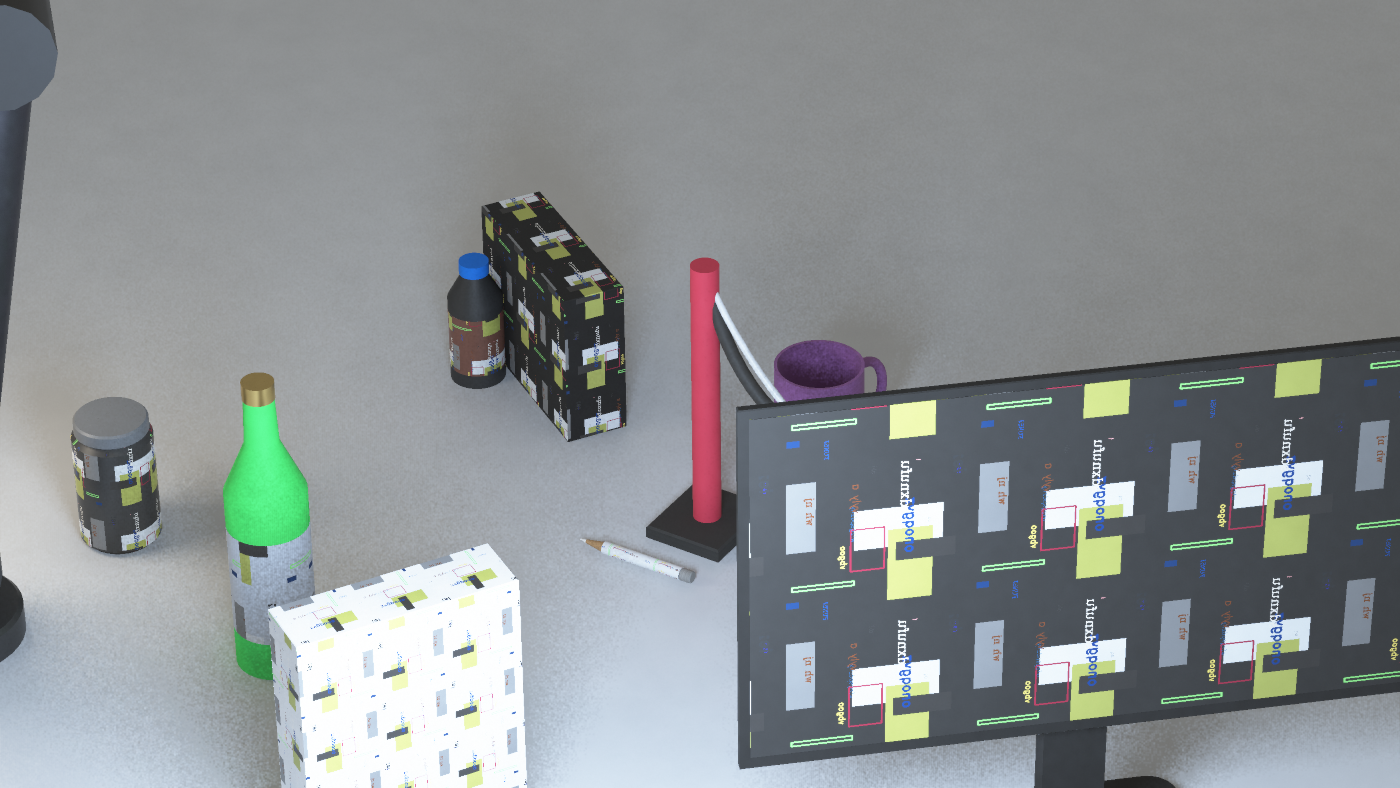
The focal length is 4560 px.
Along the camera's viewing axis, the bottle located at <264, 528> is 4.06 metres out.
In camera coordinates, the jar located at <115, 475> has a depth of 4.27 metres.
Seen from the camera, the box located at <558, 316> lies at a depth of 4.40 metres.
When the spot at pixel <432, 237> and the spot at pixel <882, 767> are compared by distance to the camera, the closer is the spot at pixel <882, 767>.
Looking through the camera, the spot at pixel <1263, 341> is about 4.61 metres away.
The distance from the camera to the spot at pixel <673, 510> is 4.35 metres.
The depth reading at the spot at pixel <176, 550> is 4.33 metres.
